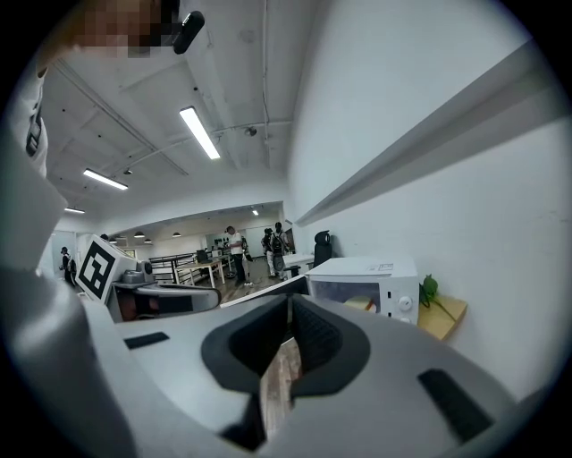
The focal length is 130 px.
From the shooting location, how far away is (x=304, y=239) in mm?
3292

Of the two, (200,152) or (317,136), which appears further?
(200,152)

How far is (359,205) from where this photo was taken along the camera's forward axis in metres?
1.06

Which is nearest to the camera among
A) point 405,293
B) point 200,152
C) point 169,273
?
point 405,293

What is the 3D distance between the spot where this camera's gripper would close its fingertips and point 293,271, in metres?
2.07

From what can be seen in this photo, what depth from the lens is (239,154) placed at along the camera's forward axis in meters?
2.90

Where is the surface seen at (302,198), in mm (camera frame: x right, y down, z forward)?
(245, -529, 2286)

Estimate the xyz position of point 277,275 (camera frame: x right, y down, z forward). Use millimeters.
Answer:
(-324, 1412, 3921)

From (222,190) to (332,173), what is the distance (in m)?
3.20

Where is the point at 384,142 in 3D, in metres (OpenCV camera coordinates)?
(0.464, -0.416, 0.505)

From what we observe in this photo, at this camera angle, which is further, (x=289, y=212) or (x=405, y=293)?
(x=289, y=212)

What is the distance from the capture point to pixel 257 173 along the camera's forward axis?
3.55 meters

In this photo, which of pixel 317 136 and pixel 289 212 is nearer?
pixel 317 136

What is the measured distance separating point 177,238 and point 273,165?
4.43 metres

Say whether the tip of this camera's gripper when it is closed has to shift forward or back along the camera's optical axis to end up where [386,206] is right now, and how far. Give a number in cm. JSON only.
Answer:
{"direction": "forward", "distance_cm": 66.3}

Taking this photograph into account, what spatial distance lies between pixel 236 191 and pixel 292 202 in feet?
5.07

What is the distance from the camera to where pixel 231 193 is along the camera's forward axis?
3.42m

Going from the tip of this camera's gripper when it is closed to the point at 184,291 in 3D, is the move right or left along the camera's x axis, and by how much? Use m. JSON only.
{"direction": "left", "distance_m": 0.117}

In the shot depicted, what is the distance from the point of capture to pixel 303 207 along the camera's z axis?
7.682ft

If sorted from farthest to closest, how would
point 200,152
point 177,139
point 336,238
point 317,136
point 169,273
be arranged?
point 169,273 > point 200,152 > point 177,139 > point 336,238 > point 317,136

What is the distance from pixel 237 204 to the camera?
135.32 inches

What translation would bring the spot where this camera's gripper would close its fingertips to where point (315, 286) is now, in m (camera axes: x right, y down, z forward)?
(0.134, 0.214, 0.484)

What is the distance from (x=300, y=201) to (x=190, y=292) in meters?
2.46

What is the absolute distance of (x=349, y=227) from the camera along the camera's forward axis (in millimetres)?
1275

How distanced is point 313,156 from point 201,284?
15.233 ft

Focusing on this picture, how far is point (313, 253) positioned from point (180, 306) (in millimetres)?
2647

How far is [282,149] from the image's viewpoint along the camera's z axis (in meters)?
2.87
